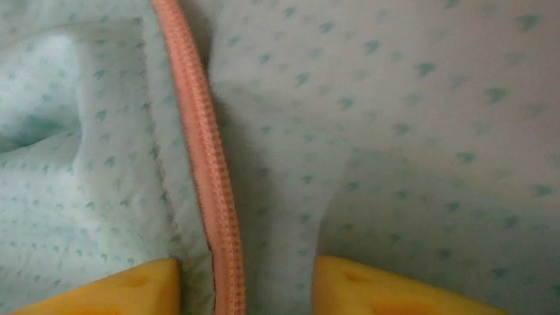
the orange zipper @ (208, 166) distance along gripper axis: 0.009 m
Image-frame vertical shift to point the jaws at the orange zipper @ (208, 166): up
the orange zipper @ (208, 166) left/right from fingers: left 0.008 m
